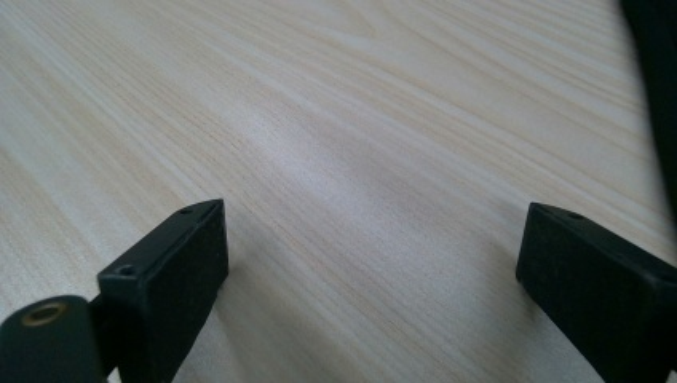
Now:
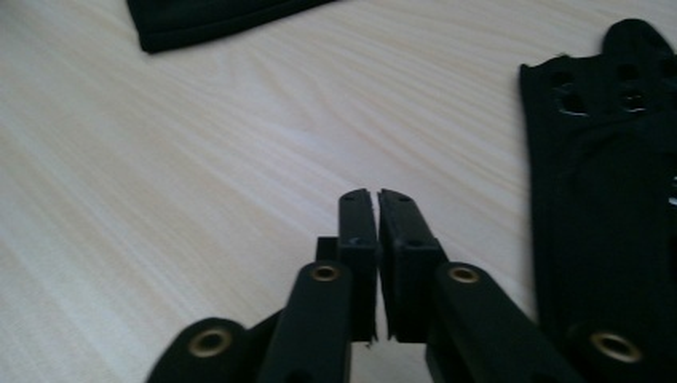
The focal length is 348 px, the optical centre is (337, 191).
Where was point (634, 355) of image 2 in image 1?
on the gripper
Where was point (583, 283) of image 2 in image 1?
out of view
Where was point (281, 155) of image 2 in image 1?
[335, 59]
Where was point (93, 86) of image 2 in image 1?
out of view
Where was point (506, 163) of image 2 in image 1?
[613, 77]
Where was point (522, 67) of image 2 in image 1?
out of view
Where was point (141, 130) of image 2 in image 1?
[167, 28]
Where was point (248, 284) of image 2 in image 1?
[298, 196]
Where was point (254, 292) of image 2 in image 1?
[306, 206]
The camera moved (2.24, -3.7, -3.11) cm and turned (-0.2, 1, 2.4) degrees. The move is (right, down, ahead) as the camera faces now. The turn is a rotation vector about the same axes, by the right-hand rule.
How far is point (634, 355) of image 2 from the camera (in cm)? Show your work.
Match in image 1: it moves with the camera, so can't triangulate
Depth: about 5.1 cm
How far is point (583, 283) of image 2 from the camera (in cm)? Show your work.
Match in image 1: out of view, so can't triangulate
Depth: about 12.8 cm
